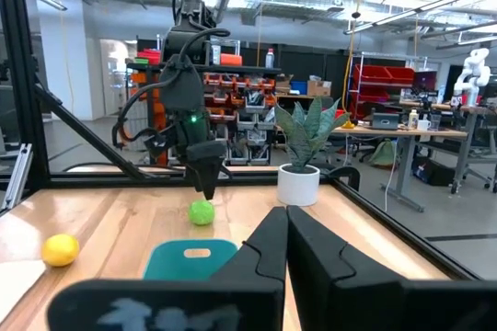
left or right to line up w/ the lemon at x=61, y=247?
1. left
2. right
1

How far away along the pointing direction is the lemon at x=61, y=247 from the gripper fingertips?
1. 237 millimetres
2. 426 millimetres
1

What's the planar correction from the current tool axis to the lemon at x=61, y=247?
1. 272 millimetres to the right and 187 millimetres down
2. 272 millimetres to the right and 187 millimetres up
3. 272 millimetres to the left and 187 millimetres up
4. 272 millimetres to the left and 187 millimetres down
4

